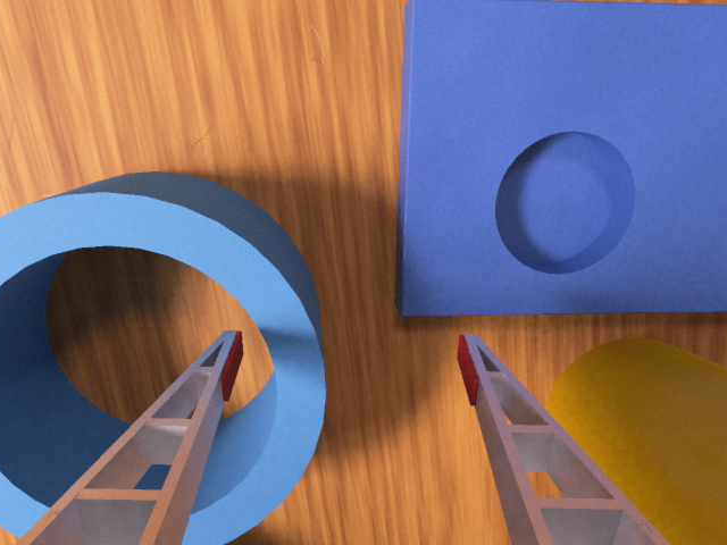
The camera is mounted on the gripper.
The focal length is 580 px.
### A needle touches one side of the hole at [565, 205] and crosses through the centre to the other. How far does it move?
approx. 0.043 meters

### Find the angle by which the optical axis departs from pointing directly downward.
approx. 16 deg

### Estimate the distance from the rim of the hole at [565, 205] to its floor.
approx. 0.012 meters

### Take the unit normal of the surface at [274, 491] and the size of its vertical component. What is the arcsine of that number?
approx. 90 deg

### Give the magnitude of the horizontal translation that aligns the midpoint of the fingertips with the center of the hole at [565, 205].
approx. 0.072 meters

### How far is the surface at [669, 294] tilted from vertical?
approx. 90 deg

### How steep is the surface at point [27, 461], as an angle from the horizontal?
approx. 90 deg

